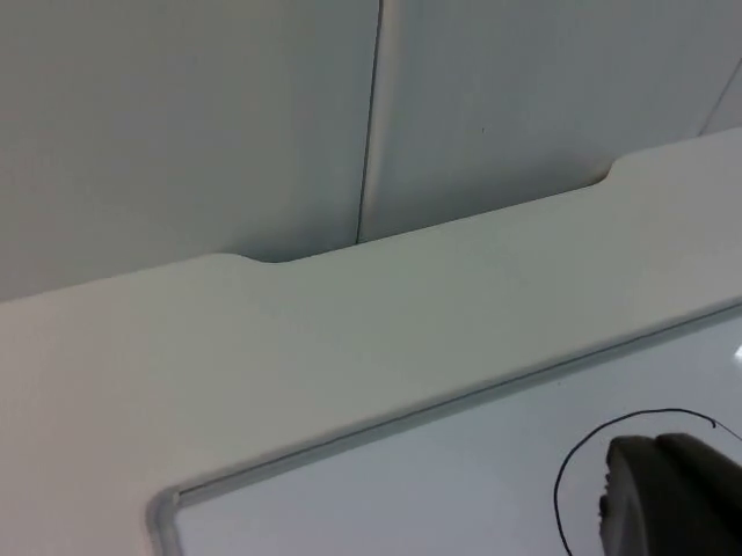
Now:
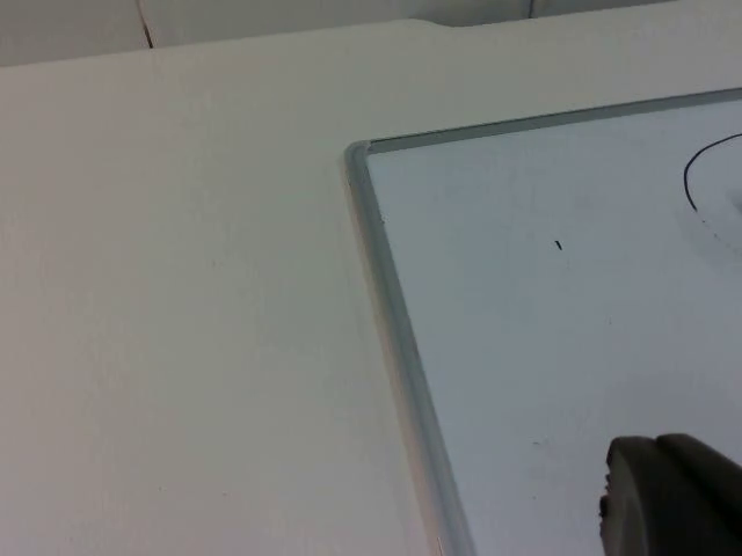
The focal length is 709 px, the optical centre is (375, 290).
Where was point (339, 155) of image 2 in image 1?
[137, 515]
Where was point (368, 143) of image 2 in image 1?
[175, 495]
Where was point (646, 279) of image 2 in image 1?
out of view
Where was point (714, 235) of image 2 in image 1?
out of view
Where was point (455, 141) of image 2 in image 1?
[287, 471]
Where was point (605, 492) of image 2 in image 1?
on the gripper
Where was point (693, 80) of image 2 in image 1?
[544, 335]
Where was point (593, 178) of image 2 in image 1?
[454, 517]
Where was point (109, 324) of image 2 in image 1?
out of view
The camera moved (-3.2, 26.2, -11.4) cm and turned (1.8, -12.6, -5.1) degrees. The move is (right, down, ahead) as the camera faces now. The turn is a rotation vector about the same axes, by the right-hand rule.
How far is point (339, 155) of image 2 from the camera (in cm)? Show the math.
Same point in image 1: (137, 515)
Lens distortion: small
Without the rotation = (137, 515) rotated by (-1.8, 12.6, 5.1) degrees = (280, 513)
Disparity in y = 513 - 155 = 358 px
Pixels from centre = 513 - 290 = 223 px
Depth = (focal length * move down - pixels from centre * move ahead) / disparity = (709 * 26.2 - 223 * (-11.4)) / 358 = (18575.8 - (-2542.2)) / 358 = 21118 / 358 = 59.0 cm
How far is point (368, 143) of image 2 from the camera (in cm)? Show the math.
Same point in image 1: (175, 495)
Lens distortion: small
Without the rotation = (175, 495) rotated by (-1.8, 12.6, 5.1) degrees = (317, 500)
Disparity in y = 500 - 143 = 357 px
Pixels from centre = 500 - 290 = 210 px
Depth = (focal length * move down - pixels from centre * move ahead) / disparity = (709 * 26.2 - 210 * (-11.4)) / 357 = (18575.8 - (-2394)) / 357 = 20969.8 / 357 = 58.7 cm
